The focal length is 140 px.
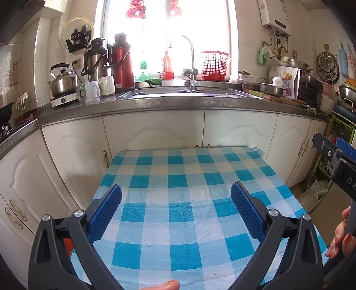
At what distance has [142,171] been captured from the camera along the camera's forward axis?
43.2cm

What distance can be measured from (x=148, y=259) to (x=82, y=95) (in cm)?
76.9

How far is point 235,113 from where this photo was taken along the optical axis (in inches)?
20.43

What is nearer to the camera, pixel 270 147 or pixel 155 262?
pixel 155 262

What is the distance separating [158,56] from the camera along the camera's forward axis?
35.79 inches

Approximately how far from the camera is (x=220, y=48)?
2.980ft

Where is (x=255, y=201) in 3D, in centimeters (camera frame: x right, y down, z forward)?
(5.6, 3.9, 7.9)

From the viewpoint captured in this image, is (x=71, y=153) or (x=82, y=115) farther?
(x=71, y=153)

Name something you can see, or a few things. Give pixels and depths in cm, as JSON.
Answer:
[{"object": "red basket", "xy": [215, 66], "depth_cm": 82.0}, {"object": "blue-and-white checked cloth", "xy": [178, 201], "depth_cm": 32.2}]

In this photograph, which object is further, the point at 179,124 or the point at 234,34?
the point at 234,34

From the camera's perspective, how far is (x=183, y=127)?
0.53m

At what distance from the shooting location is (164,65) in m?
0.90

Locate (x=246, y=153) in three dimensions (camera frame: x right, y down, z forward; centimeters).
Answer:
(30.0, 3.2, 52.4)

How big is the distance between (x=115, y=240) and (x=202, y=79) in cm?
104.3

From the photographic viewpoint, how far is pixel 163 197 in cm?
33.5

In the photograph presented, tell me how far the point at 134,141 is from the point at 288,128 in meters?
0.81

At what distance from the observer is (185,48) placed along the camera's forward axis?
873mm

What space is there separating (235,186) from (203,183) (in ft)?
0.94
